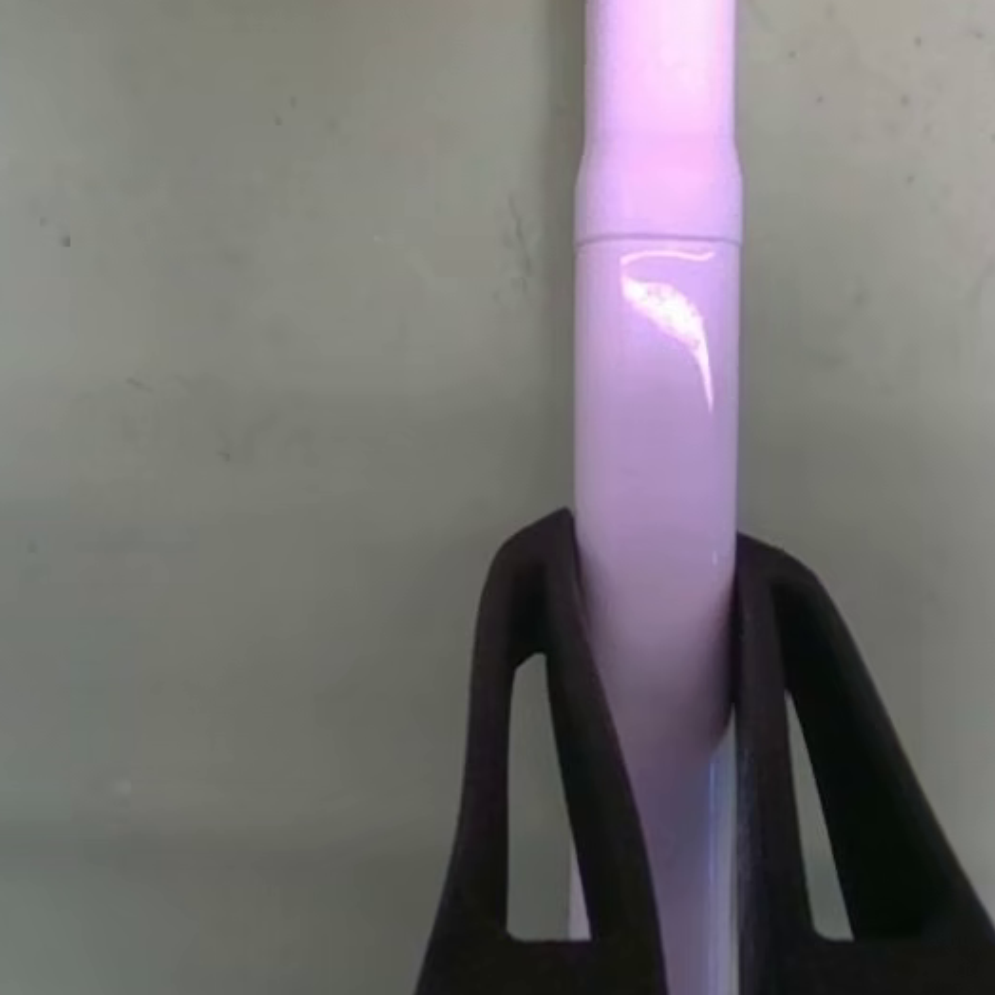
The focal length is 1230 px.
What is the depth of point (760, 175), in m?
0.126
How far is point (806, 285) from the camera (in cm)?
12.7
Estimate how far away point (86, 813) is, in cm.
13.8
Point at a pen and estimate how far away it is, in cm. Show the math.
Position in the image: (656, 428)
Endpoints: (575, 528), (735, 530)
Apparent size = √((735 − 575)² + (530 − 528)²) = 160 px
Real size ≈ 1.9 cm
Depth = focal length × real size ÷ apparent size = 1230 × 1.9 ÷ 160 = 14.6 cm
